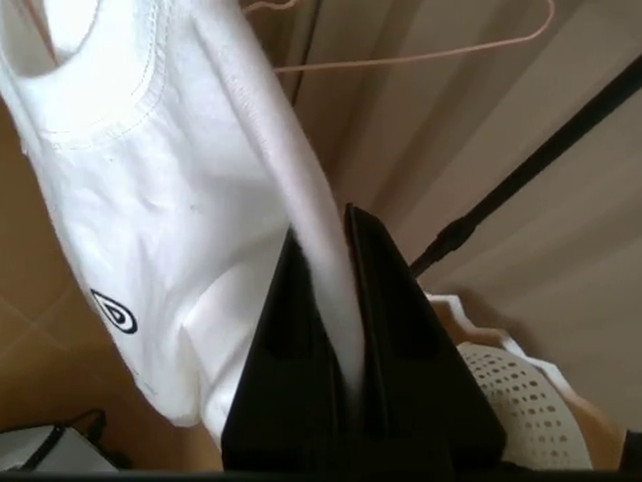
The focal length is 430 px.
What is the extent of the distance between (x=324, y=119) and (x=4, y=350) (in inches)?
37.45

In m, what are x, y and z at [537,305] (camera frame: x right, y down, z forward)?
(0.534, 0.161, 1.090)

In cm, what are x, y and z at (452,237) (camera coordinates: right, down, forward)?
(16.9, -0.4, 56.5)

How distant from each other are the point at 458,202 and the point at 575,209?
26.4cm

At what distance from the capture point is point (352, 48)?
3.036ft

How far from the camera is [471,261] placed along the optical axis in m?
1.13

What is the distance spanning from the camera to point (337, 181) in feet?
4.15

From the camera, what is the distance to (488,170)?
3.081ft

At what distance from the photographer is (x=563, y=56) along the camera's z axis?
2.258 ft

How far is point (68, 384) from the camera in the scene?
3.295 feet

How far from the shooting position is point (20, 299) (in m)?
1.03

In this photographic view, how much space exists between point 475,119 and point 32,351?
1121 millimetres

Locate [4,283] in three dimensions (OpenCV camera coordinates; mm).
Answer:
(-782, 104, 1025)

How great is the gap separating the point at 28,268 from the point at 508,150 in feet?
3.81

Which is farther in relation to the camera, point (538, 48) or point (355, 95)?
point (355, 95)

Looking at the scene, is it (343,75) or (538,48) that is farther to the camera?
(343,75)

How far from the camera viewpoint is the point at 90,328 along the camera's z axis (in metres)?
1.07

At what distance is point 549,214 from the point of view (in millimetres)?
896

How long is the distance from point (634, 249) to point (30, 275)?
53.16 inches

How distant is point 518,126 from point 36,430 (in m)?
1.11
